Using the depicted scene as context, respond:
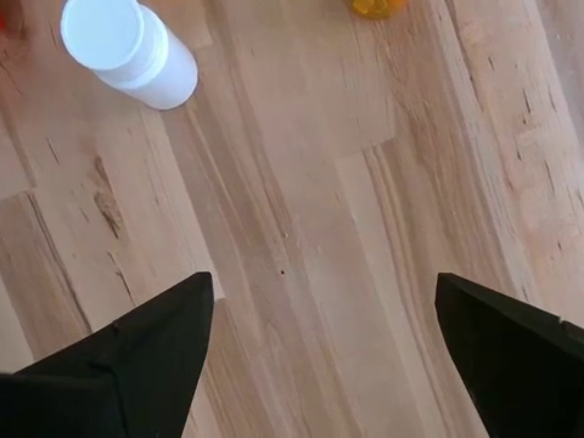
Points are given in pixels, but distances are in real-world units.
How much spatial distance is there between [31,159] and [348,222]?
197 mm

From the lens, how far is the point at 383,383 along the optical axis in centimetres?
23.6

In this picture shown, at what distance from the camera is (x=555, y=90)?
220mm

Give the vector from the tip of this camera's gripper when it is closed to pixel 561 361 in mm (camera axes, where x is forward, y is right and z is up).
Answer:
(-45, 33, -4)

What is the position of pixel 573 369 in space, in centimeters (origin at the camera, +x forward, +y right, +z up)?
(6.1, 4.4, -2.4)

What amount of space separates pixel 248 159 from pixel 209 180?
0.026m

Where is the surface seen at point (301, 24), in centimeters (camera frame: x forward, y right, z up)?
(22.6, 0.5, 11.1)

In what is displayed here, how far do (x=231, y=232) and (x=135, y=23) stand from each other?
0.119 m

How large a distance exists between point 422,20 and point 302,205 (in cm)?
12.5

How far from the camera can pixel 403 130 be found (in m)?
0.226

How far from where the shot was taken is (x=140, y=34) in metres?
0.162

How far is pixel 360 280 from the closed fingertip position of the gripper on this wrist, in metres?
0.129

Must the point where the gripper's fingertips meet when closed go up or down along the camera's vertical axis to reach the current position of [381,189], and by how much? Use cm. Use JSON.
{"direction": "up", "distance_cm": 3.6}

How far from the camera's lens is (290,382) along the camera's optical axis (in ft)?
0.786

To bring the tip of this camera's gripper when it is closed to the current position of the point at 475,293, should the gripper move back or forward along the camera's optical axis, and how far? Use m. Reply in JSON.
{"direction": "back", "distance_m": 0.020}

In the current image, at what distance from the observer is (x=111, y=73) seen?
168 mm

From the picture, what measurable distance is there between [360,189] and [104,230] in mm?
157

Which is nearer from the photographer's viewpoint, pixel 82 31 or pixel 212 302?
pixel 212 302

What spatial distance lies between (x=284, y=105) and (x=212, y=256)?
0.099 meters

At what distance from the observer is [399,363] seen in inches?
9.25

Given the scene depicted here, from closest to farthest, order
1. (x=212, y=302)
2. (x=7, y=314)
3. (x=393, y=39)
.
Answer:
1. (x=212, y=302)
2. (x=393, y=39)
3. (x=7, y=314)

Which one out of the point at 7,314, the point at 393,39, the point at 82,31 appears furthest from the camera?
the point at 7,314

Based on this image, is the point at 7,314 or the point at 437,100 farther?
the point at 7,314

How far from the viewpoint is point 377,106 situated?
226 millimetres

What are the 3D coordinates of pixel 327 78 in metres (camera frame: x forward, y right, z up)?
(0.227, 0.021, 0.081)

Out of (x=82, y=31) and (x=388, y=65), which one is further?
(x=388, y=65)

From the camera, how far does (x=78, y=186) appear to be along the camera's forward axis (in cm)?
23.9
